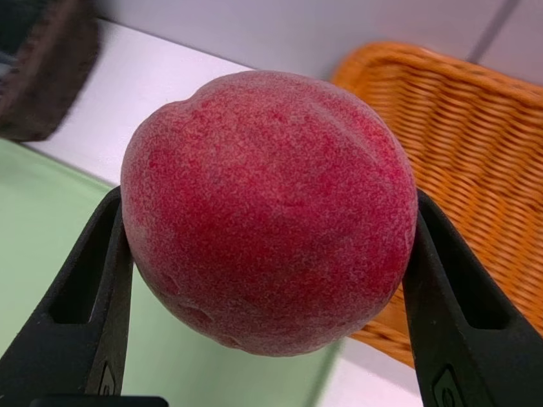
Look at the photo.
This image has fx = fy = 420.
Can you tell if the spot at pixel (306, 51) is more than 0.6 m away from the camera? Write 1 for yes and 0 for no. 0
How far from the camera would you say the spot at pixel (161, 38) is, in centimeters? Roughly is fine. About 44 cm
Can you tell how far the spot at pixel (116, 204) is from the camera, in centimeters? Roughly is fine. About 11 cm
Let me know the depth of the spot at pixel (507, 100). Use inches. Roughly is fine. About 12 in
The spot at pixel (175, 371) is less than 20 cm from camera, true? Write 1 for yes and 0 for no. 0
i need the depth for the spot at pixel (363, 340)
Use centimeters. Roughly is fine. About 29 cm
